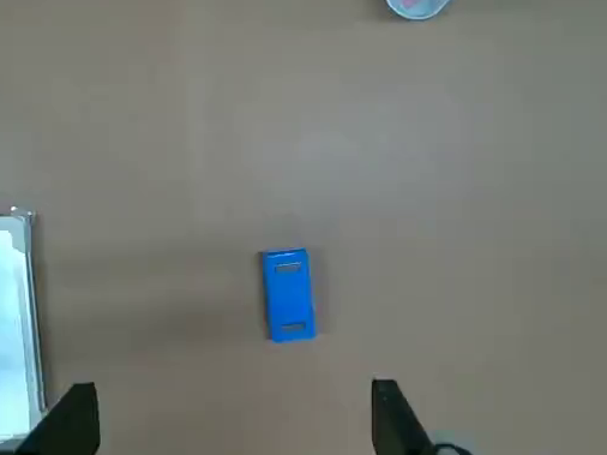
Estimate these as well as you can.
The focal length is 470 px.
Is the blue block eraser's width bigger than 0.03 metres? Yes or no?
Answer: yes
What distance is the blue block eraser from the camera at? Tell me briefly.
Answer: Roughly 0.546 metres.
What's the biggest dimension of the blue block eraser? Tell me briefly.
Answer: Best guess, 0.107 metres.
